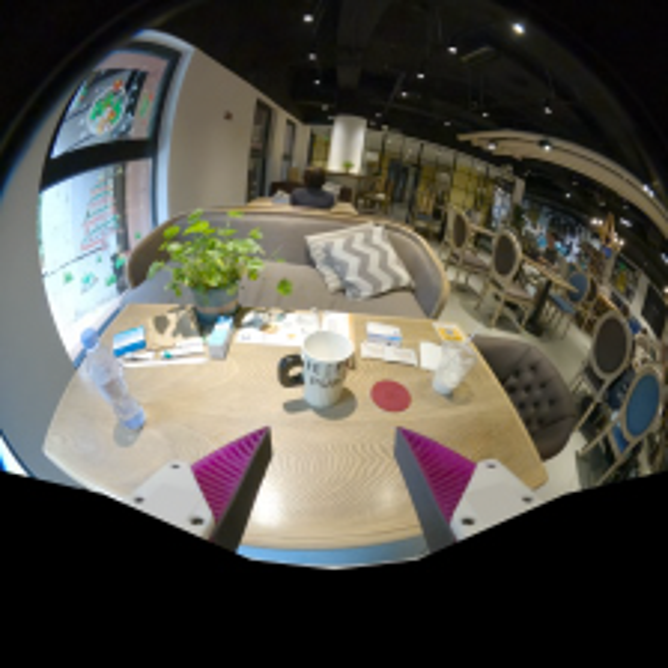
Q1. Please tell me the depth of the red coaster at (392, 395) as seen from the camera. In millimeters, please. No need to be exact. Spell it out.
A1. Five hundred forty-eight millimetres.

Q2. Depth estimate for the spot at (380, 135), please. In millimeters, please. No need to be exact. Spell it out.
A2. Four thousand six hundred twenty-five millimetres.

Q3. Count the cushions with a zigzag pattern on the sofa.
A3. Just one

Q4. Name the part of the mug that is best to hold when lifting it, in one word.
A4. Handle

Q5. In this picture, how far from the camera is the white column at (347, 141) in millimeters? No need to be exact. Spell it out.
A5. Four thousand ninety-six millimetres.

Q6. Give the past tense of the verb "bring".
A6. Brought

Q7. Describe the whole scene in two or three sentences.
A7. A wooden table in a café-like room holds a mug, a clear bottle, a potted plant, a red disc and some papers and small boxes. Behind it is a grey sofa with a zigzag cushion, and more chairs and tables stretch into the background. Two gripper fingers with purple ridged pads reach in from the bottom.

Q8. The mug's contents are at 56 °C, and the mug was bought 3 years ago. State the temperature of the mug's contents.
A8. 56 °C

